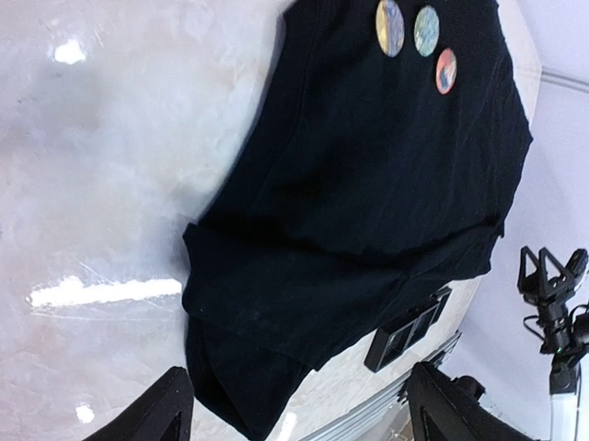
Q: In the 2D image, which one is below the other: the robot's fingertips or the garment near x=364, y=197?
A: the robot's fingertips
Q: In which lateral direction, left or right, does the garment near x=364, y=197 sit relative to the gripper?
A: right
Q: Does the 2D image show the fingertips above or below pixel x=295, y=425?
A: above
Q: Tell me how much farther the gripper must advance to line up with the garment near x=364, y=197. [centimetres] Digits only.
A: 15.0
